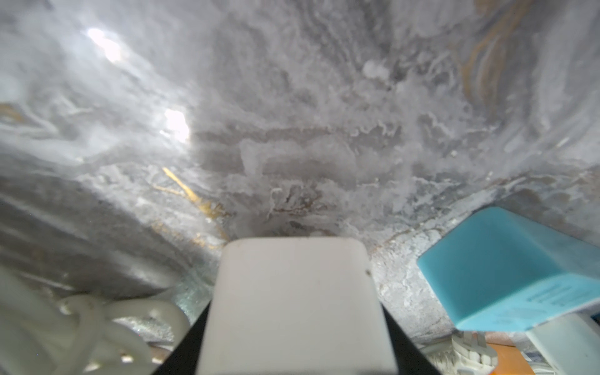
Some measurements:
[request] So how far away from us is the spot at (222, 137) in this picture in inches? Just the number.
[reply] 2.4
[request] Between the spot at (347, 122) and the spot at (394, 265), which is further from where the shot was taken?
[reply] spot at (394, 265)
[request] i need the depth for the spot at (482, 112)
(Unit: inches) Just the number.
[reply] 2.6
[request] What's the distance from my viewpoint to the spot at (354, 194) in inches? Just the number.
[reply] 3.2
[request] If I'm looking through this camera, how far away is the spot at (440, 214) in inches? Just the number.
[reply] 3.8
